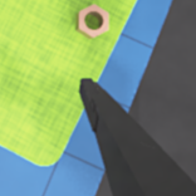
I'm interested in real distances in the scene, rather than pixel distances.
line length pixel x=155, y=85 to pixel x=162, y=101 - 5.6 centimeters
farther from lens, pixel x=82, y=131 or pixel x=162, y=101 - pixel x=162, y=101
measured distance pixel x=165, y=6 to pixel x=78, y=70 - 10.1 centimeters
